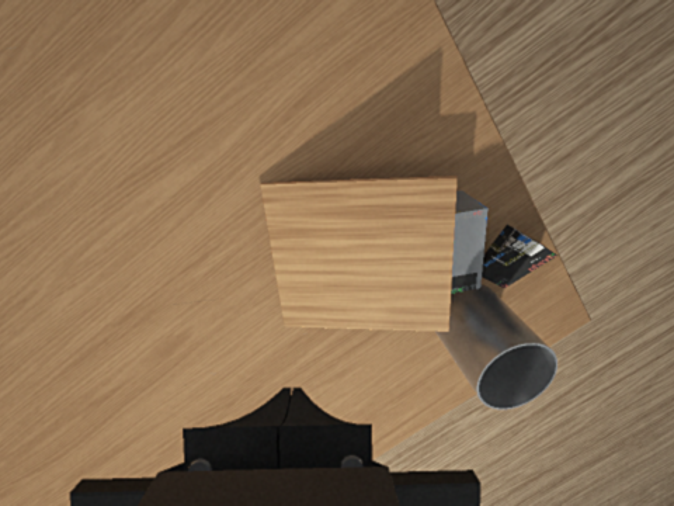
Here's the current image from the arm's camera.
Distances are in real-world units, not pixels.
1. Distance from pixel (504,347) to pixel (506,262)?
10 cm.
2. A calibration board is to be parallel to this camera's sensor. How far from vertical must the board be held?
61 degrees.
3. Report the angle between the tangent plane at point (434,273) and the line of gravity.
70 degrees.
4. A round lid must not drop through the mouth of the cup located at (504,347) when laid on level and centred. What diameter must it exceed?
7 cm.
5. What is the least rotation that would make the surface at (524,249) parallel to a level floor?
25 degrees.
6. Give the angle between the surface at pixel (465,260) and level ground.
0 degrees.
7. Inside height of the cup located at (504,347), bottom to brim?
10 cm.
